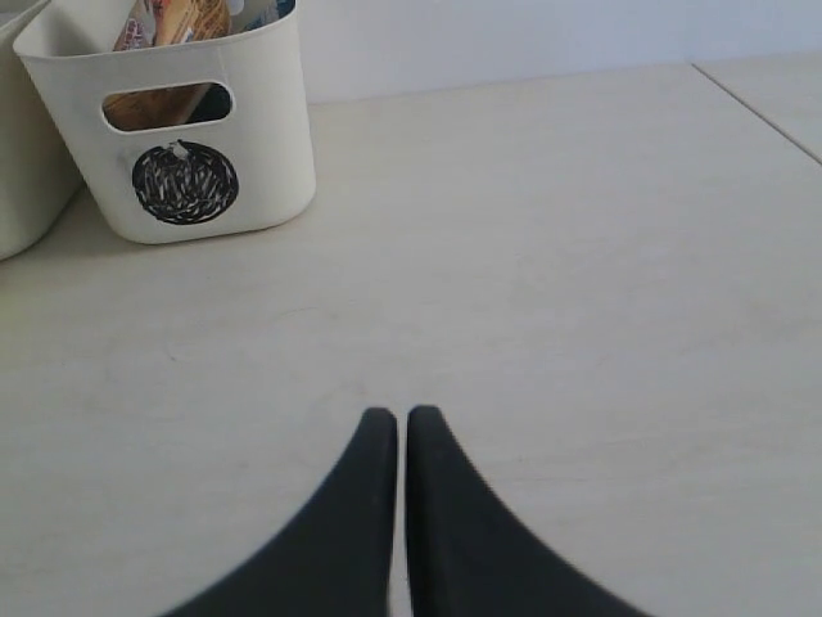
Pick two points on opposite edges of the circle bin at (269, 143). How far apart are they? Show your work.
Real span ≈ 15.8 cm
Edges: (57, 128), (305, 99)
Span in pixels = sqrt((305 - 57)^2 + (128 - 99)^2) = 250 px
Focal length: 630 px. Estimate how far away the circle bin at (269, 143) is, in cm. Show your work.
Depth = focal length * real span / span in pixels = 630 * 15.8 / 250 = 39.8 cm
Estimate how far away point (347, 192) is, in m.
0.51
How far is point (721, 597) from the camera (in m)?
0.25
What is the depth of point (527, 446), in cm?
30.9
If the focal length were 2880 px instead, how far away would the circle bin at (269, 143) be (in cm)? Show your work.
Depth = focal length * real span / span in pixels = 2880 * 15.8 / 250 = 182.0 cm
